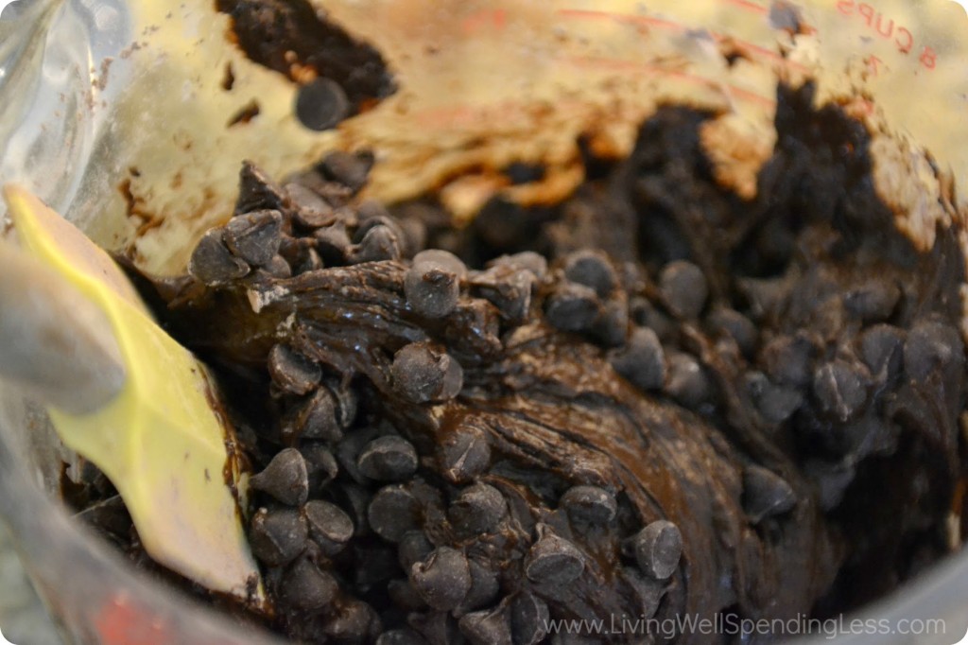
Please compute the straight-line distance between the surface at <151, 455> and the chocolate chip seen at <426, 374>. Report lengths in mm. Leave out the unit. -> 43
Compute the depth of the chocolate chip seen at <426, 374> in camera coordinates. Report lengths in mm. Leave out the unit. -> 208
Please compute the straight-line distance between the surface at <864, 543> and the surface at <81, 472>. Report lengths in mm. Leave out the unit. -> 124
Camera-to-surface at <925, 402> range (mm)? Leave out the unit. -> 222
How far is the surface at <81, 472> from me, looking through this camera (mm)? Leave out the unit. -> 210
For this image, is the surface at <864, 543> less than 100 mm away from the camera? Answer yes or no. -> No.
